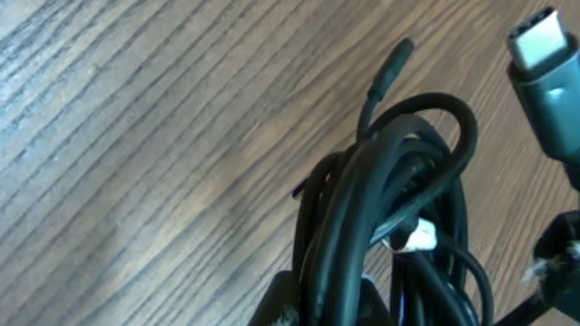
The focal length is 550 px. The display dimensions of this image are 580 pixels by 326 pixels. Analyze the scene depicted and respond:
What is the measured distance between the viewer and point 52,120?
0.21 metres

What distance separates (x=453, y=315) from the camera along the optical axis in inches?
5.76

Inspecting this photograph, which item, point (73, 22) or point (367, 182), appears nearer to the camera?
point (367, 182)

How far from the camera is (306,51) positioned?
0.27 metres

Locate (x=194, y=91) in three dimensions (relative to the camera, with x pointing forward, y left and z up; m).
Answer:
(0.238, 0.041, 0.031)

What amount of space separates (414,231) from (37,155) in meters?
0.14

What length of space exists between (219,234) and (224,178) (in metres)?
0.02

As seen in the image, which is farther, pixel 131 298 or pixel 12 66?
pixel 131 298

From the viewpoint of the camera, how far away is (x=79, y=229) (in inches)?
8.44

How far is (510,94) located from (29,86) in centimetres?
28.7

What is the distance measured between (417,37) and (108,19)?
0.568ft

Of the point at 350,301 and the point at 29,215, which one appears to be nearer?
the point at 350,301

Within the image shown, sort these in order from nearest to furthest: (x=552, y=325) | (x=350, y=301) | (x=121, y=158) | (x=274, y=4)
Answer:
(x=350, y=301)
(x=121, y=158)
(x=274, y=4)
(x=552, y=325)

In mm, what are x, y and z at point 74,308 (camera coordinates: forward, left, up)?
(214, 79, -53)

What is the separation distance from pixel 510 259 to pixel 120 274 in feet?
0.81

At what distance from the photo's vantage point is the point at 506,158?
352mm

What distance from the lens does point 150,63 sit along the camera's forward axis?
0.23 meters

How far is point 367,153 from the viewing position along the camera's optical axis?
0.10 meters

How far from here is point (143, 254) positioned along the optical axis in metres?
0.23

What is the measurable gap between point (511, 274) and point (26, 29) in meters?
0.31

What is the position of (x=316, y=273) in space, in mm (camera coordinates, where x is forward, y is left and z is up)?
(86, -4, -17)

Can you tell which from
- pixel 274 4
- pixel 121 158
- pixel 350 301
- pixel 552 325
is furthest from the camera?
pixel 552 325

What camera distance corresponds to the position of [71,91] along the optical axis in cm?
21.2
